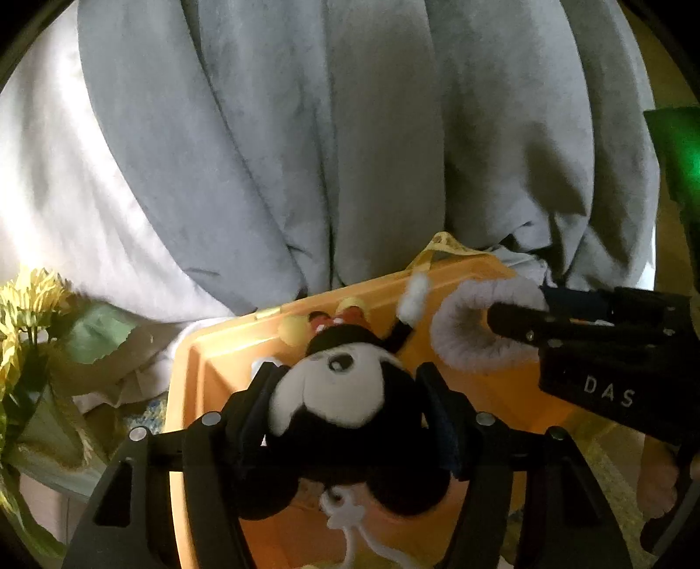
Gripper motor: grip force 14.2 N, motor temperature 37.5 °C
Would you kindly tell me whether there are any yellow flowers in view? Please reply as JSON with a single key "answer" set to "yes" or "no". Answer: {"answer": "yes"}
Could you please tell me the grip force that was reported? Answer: 14.2 N
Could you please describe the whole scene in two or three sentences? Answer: A black gripper is positioned around a black-and-white plush toy, which is upside down over an orange bin. Another black gripper, marked with the letters DAS, reaches in from the right next to a fluffy, pale ring-shaped item. Grey and white curtains hang behind the bin, and yellow flowers stand on the left.
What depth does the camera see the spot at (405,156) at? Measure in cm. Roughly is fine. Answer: 20
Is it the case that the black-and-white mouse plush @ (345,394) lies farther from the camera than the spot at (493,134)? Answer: nope
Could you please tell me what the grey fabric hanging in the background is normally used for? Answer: Covering a window
